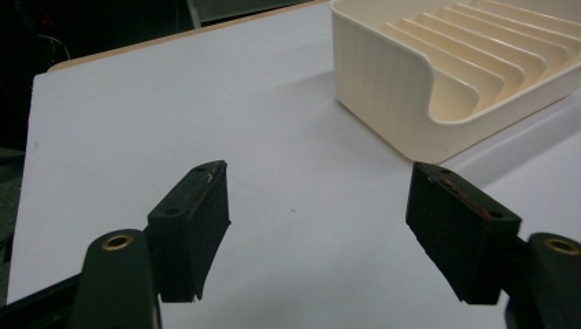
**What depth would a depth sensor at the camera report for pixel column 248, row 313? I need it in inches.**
6.5

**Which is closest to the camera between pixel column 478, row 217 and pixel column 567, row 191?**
pixel column 478, row 217

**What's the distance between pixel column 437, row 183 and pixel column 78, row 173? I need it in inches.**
10.7

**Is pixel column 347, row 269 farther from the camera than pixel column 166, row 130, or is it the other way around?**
pixel column 166, row 130

